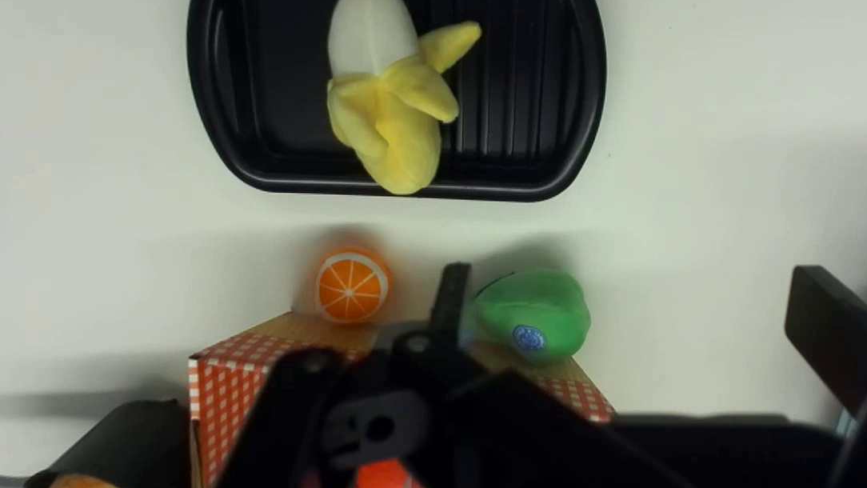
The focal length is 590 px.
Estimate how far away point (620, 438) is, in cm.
8.1
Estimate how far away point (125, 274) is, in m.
0.44
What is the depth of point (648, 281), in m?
0.45
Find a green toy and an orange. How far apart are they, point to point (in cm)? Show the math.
Green toy: at (531, 313), depth ≈ 39.0 cm
Orange: at (353, 277), depth ≈ 40.3 cm
Offset across the image ≈ 12.4 cm
Depth offset = 40.3 − 39.0 = 1.3 cm
Total distance = √(offset across the image² + depth offset²) = √(12.4² + 1.3²) = 12.5 cm
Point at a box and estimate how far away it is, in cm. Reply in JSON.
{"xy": [229, 369], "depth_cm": 38.6}
